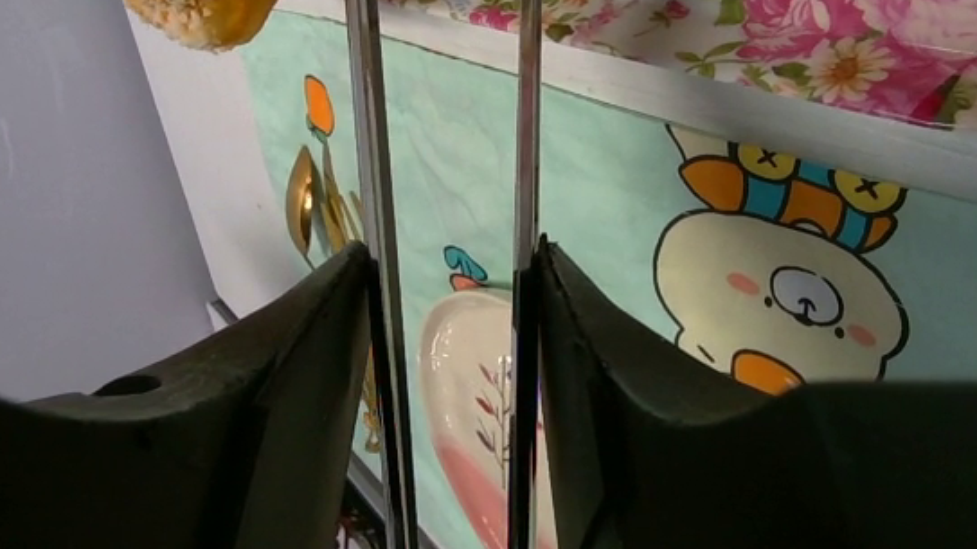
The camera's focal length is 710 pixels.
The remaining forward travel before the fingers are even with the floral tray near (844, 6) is 3.8cm.
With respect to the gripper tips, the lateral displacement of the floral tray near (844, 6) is 8.1cm to the right.
